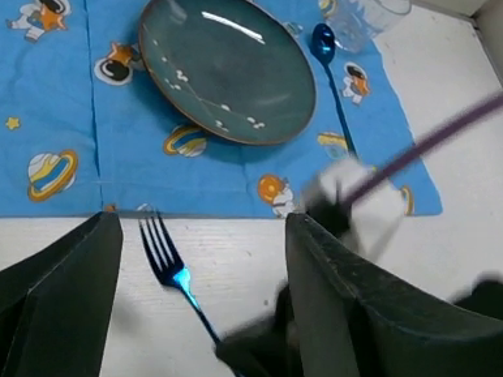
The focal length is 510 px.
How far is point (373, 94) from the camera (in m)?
0.69
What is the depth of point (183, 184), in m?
0.48
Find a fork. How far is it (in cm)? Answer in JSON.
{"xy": [162, 256], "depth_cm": 43.5}
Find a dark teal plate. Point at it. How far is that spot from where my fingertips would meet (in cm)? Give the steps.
Where the fingertips would meet: at (199, 222), depth ≈ 14.9 cm
Dark teal plate: at (218, 55), depth ≈ 57.6 cm
Ahead = object depth - fingertip depth = 57.6 - 14.9 = 42.7 cm
Right of the fingertips ≈ 0.4 cm
Down from the fingertips ≈ -14.1 cm
Total distance = √(ahead² + right² + down²) = √(42.7² + 0.4² + (-14.1)²) = 45.0 cm
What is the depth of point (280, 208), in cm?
52.2
